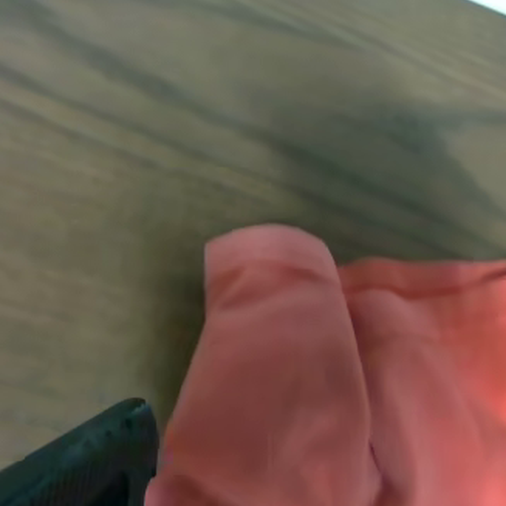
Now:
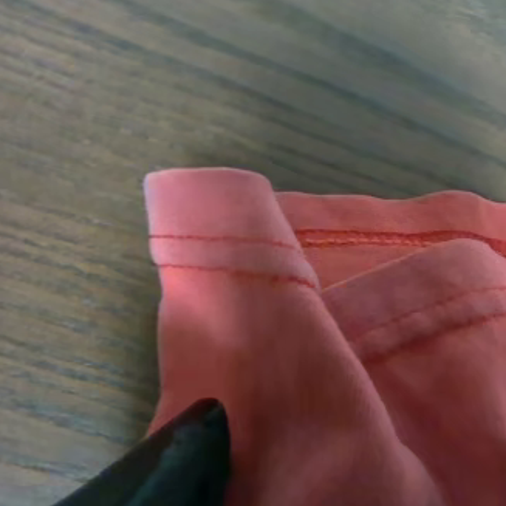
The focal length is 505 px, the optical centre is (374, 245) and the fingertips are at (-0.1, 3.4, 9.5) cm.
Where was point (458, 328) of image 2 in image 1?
[370, 352]
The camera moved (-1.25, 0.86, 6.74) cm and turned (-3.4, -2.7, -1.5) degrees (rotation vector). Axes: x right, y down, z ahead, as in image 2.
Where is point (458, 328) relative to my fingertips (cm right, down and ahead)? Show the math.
In image 1: (370, 352)
Lens distortion: small
Without the rotation = (370, 352) rotated by (3.4, 2.7, 1.5) degrees = (391, 321)
Shift in x = 391 - 458 = -67 px
Pixels from centre = 391 - 374 = 17 px
Depth = (focal length × move right - pixels from centre × move ahead) / shift = (505 × (-1.25) - 17 × 6.74) / (-67) = (-631.25 - 114.58) / (-67) = -745.83 / (-67) = 11.1 cm
Right of the camera = (x - centre x) × depth / focal length = (458 - 374) × 11.1 / 505 = 1.8 cm
Down from the camera = (y - centre y) × depth / focal length = (328 - 245) × 11.1 / 505 = 1.8 cm
Offset = (right, down, depth) - fingertips = (1.8, 1.8, 11.1) - (-0.1, 3.4, 9.5) = (1.9, -1.6, 1.6) cm
Would the fingertips close on that exact spot? no
